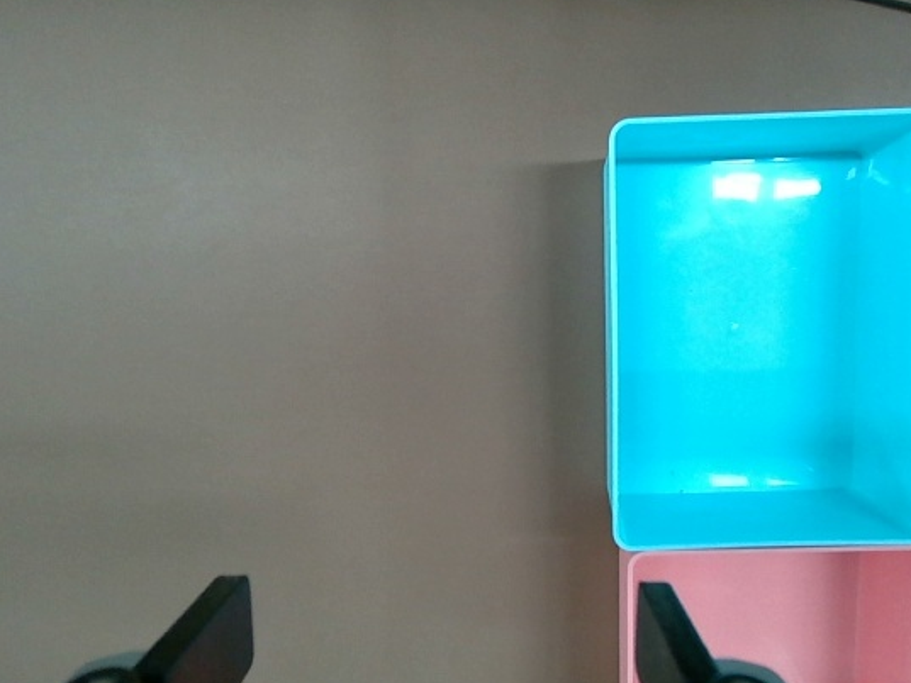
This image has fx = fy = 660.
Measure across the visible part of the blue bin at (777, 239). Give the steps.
Physical size ≈ 31.8 cm
Edge pixels: (777, 114), (784, 544)
Size in pixels = √((784 − 777)² + (544 − 114)²) = 430 px
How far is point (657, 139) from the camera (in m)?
0.505
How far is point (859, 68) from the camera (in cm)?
54.4
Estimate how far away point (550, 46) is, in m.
0.551
